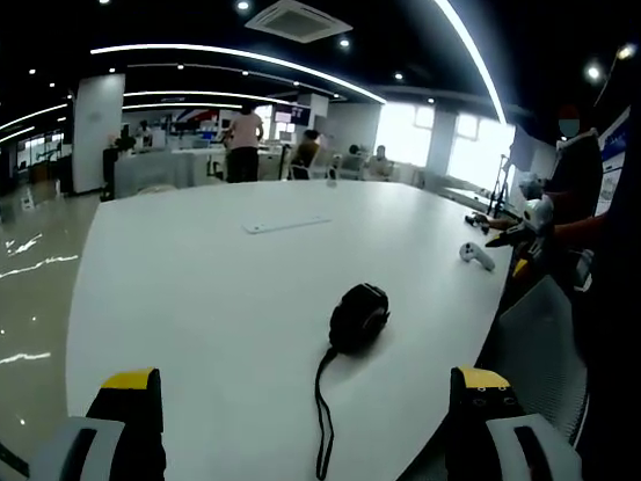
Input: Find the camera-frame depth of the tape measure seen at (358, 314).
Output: 12 inches.
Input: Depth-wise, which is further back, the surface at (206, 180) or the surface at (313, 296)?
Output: The surface at (206, 180).
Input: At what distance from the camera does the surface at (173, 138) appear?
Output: 183 inches.
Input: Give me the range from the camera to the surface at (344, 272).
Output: 20 inches.
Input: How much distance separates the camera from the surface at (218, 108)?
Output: 221 inches.
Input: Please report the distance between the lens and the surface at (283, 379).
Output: 10 inches.
